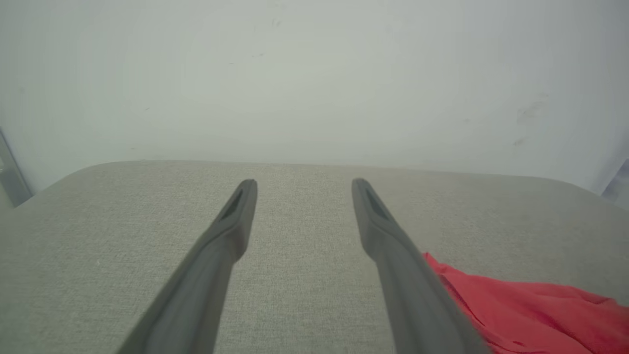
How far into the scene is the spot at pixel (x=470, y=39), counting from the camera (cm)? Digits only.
56.7
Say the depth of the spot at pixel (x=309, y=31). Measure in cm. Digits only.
53.3
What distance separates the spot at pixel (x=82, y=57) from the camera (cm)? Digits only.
51.9
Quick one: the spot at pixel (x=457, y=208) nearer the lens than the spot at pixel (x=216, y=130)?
yes
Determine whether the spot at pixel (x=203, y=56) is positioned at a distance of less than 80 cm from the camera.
yes
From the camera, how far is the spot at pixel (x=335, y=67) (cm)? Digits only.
57.4
